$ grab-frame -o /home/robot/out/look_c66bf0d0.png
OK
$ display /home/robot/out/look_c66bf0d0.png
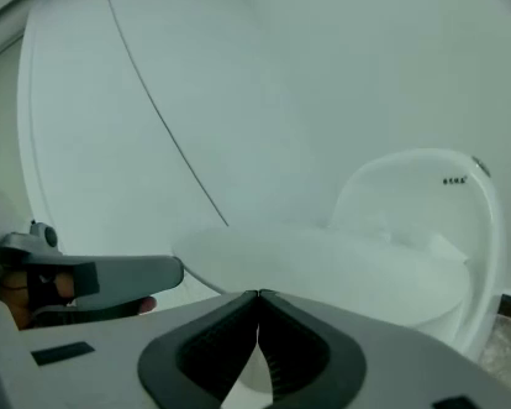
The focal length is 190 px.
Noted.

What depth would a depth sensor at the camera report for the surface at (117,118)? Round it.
75 centimetres.

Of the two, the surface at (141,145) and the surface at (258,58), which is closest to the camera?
The surface at (141,145).

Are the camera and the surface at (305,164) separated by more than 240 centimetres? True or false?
False.

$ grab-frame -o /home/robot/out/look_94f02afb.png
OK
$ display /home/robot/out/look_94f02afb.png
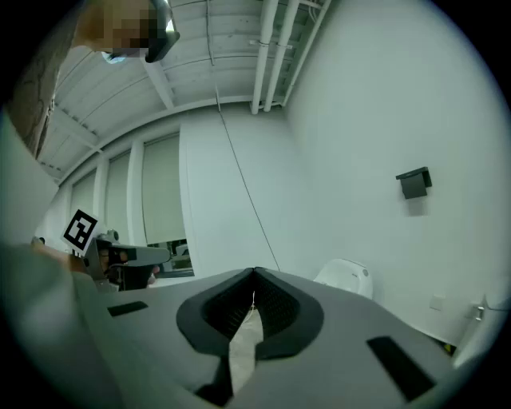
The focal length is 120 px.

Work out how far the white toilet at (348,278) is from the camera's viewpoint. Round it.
64 centimetres.

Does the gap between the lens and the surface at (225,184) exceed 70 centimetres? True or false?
True.

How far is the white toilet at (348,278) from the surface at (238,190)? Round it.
132 centimetres.

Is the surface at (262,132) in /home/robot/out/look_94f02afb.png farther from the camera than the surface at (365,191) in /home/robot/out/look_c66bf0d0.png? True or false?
True.

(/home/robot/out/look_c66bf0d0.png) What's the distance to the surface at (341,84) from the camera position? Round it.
67 centimetres.

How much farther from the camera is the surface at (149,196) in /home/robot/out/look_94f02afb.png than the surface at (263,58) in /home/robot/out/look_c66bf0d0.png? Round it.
51 centimetres.

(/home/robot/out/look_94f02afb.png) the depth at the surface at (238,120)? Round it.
155 centimetres.

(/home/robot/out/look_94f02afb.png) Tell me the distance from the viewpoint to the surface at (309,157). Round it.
136 centimetres.

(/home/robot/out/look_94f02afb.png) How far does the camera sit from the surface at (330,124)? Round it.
89 centimetres.

